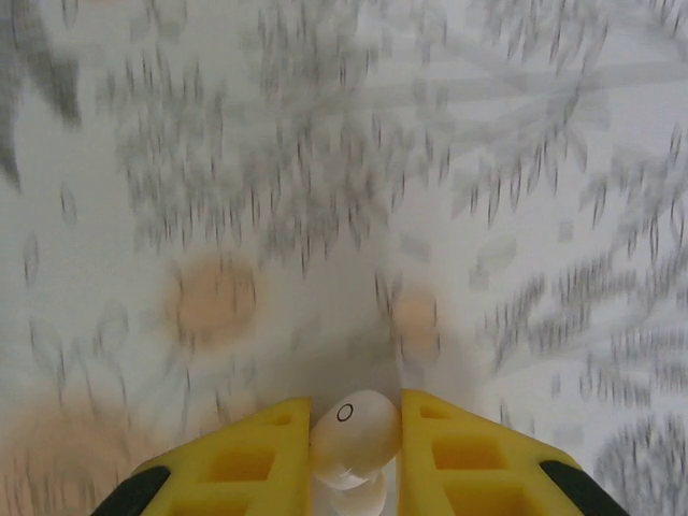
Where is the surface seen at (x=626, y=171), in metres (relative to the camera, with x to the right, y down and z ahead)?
(0.062, -0.019, 0.093)

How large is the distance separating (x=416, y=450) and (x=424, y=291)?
0.119ft

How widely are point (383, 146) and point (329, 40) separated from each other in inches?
1.04

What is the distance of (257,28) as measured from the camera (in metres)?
0.092

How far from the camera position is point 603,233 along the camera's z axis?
9.3cm

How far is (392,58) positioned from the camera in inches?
3.63

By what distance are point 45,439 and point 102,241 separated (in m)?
0.048

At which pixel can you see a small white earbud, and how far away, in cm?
(353,432), 8.6 cm

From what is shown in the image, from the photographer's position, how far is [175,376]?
0.314ft

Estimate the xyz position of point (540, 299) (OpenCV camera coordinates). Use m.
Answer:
(0.043, 0.009, 0.094)

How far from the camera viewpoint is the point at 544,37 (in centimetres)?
9.2

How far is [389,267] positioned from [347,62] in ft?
0.152

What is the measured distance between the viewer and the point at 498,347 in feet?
0.310

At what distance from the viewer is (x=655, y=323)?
9.4 cm

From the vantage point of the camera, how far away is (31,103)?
9.4cm
